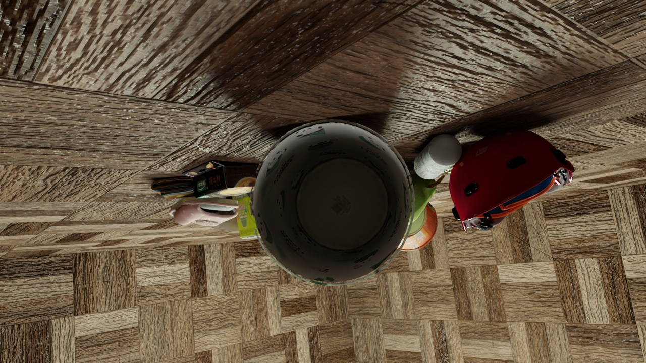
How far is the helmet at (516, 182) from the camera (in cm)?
81.6
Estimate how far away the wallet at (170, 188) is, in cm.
95.5
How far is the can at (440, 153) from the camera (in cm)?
86.5
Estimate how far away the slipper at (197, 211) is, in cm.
103.8
